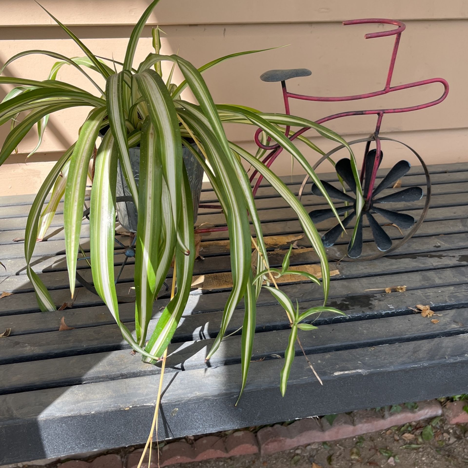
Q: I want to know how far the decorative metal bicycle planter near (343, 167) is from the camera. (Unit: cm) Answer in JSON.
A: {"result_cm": 96.2}
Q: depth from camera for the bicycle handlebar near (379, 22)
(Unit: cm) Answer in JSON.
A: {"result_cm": 85.9}
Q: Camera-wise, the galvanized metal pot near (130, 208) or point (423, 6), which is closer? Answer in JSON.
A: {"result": "galvanized metal pot near (130, 208)"}
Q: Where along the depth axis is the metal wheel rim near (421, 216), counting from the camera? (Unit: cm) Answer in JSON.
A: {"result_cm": 94.9}
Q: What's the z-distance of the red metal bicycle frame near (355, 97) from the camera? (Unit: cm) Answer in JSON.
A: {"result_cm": 88.6}
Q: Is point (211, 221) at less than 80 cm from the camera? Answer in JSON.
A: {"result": false}
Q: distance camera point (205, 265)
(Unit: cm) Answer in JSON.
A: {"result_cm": 96.2}
